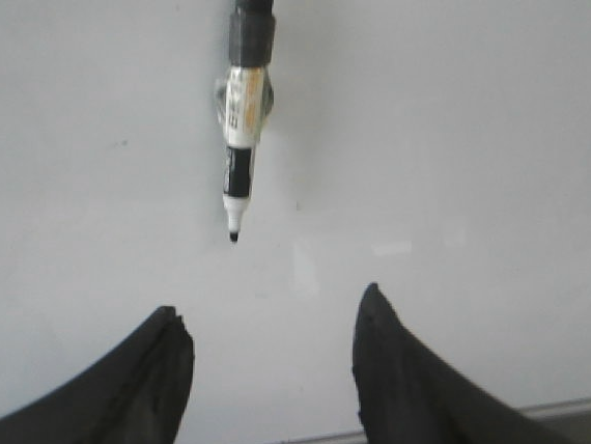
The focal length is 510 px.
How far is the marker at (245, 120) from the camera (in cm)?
25.5
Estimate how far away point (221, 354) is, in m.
0.354
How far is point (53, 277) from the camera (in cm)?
30.8
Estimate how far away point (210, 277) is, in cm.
31.9
